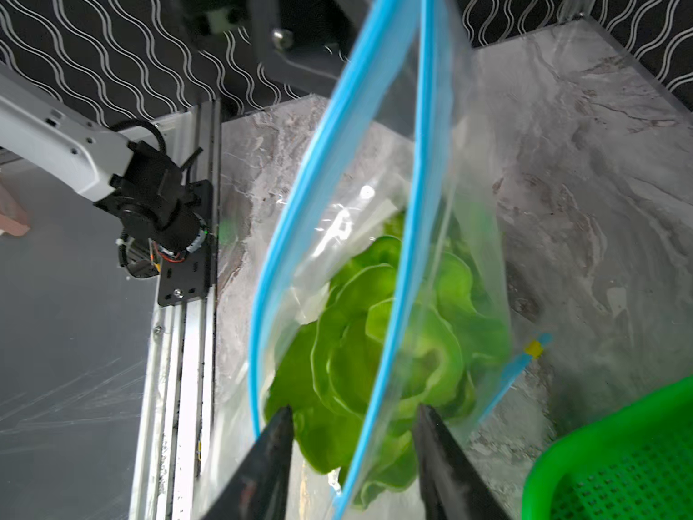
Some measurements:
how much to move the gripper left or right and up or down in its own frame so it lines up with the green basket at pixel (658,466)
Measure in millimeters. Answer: right: 275 millimeters / down: 201 millimeters
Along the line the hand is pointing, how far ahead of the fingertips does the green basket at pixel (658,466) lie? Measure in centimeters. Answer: ~10.9 centimeters
